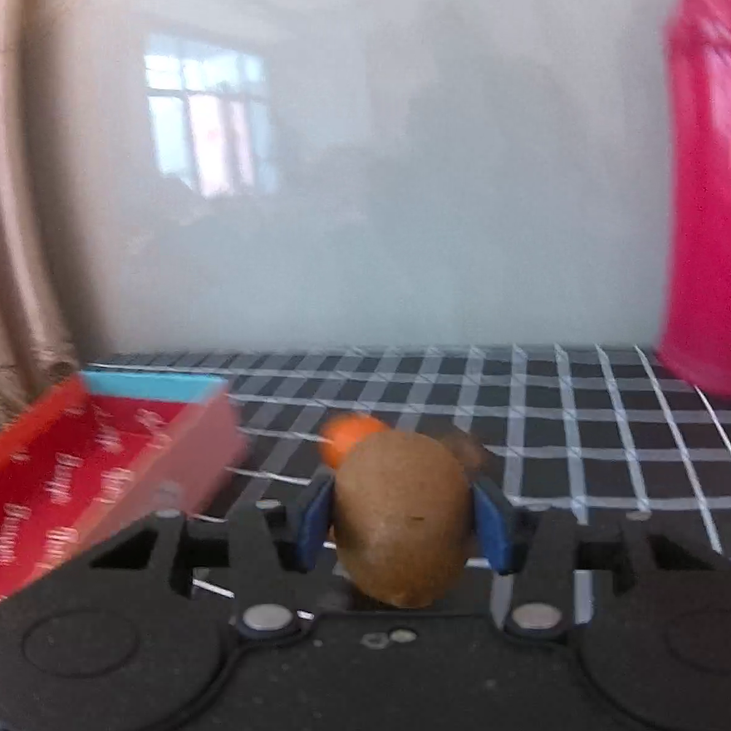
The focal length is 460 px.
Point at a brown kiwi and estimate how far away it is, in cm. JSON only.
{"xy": [402, 510], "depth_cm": 11.4}
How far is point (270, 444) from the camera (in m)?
0.33
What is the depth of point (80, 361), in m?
0.60
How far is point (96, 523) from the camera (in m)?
0.17
